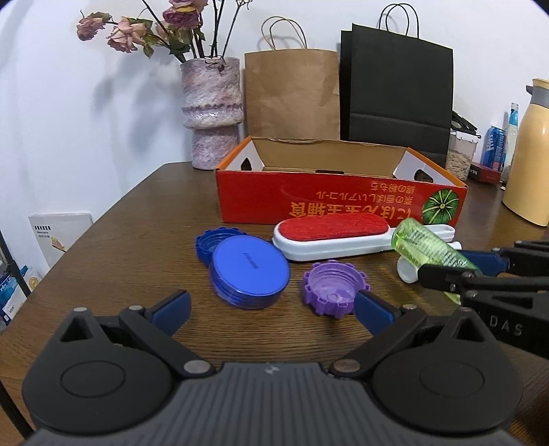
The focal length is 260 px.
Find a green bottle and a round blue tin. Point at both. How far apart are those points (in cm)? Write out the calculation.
Green bottle: pixel (425, 248), depth: about 17.3 cm
Round blue tin: pixel (250, 271), depth: about 19.9 cm
Difference across the image: about 13.7 cm
Depth difference = 19.9 - 17.3 = 2.6 cm
Total distance = sqrt(difference across the image^2 + depth difference^2) = sqrt(13.7^2 + 2.6^2) = 13.9 cm
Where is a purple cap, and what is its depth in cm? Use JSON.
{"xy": [333, 288], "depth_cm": 19.5}
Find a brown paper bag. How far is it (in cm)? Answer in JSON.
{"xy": [291, 92], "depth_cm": 49.0}
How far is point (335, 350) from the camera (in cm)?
16.5
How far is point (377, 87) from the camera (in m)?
0.435
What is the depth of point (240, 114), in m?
0.496
